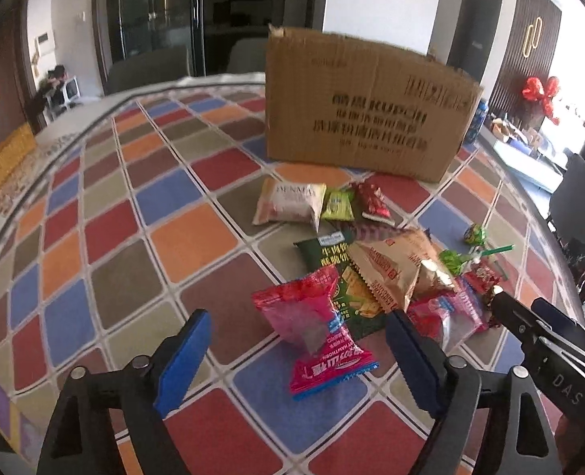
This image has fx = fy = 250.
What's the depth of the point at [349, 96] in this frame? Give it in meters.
roughly 0.211 m
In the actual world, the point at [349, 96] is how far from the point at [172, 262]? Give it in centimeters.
roughly 22.5 cm
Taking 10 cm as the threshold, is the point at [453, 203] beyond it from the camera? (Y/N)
Y
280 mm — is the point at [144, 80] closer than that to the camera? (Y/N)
N
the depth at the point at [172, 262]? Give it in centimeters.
roughly 19.2 cm
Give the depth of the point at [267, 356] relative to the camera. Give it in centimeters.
roughly 15.0 cm
